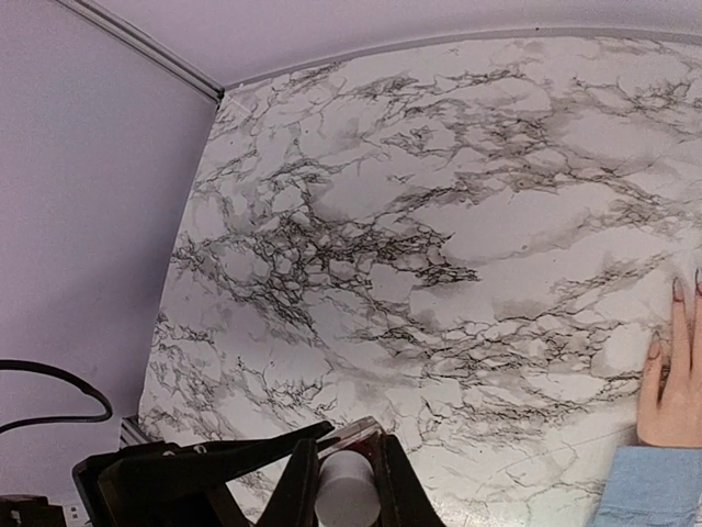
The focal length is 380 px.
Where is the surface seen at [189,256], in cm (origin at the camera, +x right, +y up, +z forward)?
(-26.8, 0.8, 63.1)

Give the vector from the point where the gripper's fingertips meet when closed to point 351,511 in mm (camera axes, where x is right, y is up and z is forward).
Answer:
(1, -3, -22)

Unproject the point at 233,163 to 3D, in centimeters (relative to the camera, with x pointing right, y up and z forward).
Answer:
(-18.9, 17.0, 62.7)

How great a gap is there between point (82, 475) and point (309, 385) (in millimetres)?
339

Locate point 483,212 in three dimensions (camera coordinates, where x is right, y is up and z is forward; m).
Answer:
(0.148, 0.051, 0.377)

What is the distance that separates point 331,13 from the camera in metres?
0.485

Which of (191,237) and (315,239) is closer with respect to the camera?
(315,239)

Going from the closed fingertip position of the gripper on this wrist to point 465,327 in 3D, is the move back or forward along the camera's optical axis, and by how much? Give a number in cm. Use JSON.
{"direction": "forward", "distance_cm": 26.5}

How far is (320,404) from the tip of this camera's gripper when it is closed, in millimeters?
351

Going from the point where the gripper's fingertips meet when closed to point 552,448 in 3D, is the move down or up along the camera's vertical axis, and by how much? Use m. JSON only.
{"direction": "down", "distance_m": 0.121}

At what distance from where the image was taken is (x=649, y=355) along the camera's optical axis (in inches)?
9.75

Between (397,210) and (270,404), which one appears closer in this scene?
(397,210)

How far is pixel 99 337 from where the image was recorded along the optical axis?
1.983 feet

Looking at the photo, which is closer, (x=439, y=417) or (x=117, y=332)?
(x=439, y=417)

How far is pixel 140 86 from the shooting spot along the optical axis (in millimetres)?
626

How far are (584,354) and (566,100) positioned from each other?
27.3 centimetres

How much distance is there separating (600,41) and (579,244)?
0.267 metres

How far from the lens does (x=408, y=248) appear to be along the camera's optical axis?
0.414 metres

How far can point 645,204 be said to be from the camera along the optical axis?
28.3 centimetres

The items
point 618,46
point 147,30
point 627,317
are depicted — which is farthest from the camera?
point 147,30

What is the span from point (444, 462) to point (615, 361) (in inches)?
7.55

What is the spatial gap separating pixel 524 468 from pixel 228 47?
0.772m

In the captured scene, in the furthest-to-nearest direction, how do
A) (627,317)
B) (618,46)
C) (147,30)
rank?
(147,30), (618,46), (627,317)

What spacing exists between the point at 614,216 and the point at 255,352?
1.514 feet

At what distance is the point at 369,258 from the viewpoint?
0.437 metres

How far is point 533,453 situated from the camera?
11.43 inches

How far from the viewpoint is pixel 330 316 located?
44.6 centimetres
